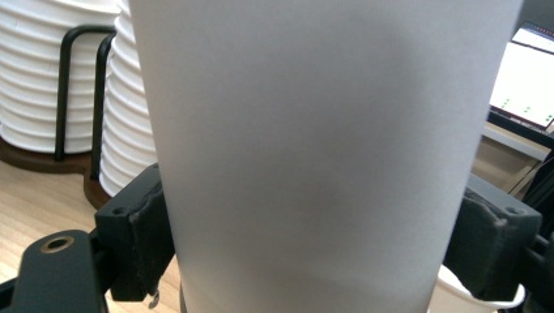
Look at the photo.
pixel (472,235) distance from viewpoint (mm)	72
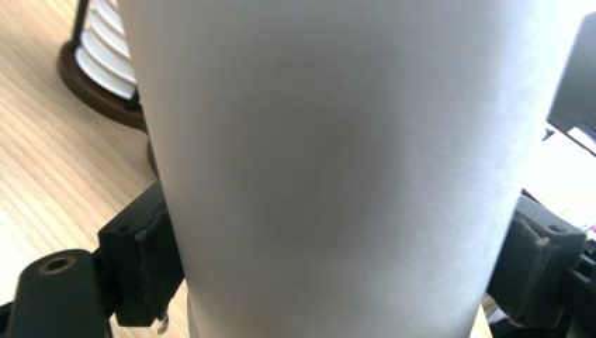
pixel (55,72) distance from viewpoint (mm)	229
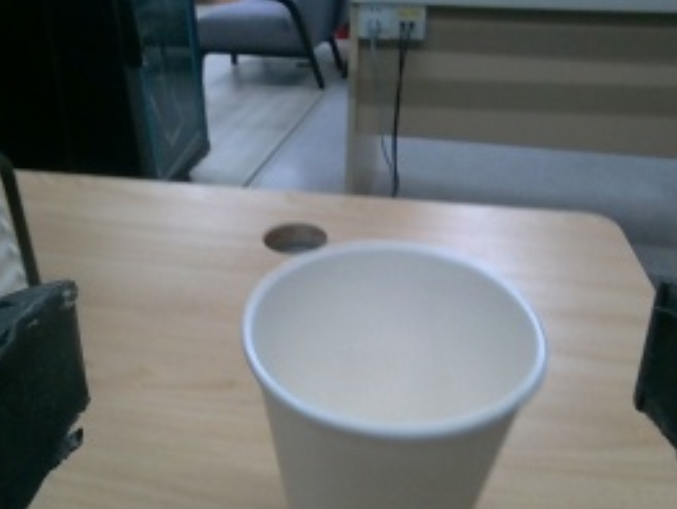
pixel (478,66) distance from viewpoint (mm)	1488
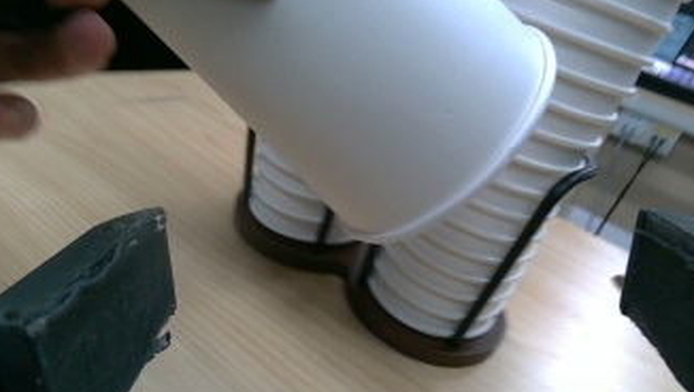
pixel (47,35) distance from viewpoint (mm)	136
